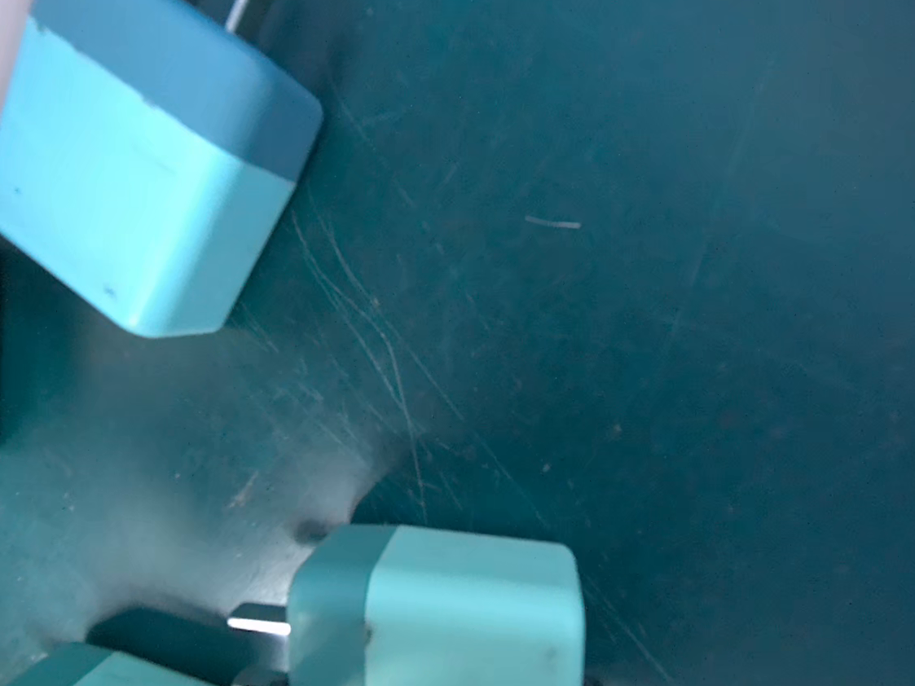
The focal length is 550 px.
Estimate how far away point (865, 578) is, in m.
0.09
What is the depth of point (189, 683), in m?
0.12
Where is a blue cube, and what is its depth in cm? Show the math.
Location: (157, 132)
Edge pixels: (63, 281), (204, 15)
Size in pixels = √((204 - 63)² + (281 - 15)²) = 301 px
Actual size ≈ 4.3 cm
Distance from the camera = focal length × actual size / size in pixels = 550 × 4.3 / 301 = 7.9 cm
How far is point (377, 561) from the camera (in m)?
0.09
